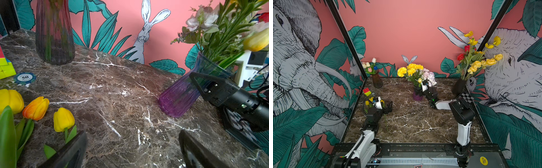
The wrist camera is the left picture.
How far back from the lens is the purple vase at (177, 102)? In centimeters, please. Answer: 31.6 centimeters
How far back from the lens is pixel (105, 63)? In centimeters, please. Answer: 43.0 centimeters
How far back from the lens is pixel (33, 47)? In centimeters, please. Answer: 32.4 centimeters
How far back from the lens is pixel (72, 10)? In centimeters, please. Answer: 38.6 centimeters
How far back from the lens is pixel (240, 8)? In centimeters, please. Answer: 20.6 centimeters
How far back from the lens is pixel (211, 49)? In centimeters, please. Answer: 24.4 centimeters
